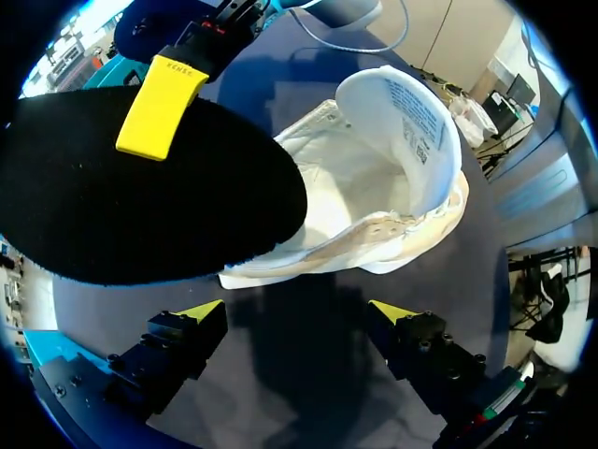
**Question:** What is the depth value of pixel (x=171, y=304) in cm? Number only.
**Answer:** 17.6

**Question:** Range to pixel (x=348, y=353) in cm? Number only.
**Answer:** 16.6

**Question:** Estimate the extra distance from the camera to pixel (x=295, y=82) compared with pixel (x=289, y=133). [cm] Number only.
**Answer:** 14.9

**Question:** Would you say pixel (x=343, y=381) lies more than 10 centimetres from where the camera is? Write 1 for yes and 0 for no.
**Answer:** 1

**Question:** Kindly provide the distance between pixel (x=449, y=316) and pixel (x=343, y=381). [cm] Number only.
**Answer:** 14.9

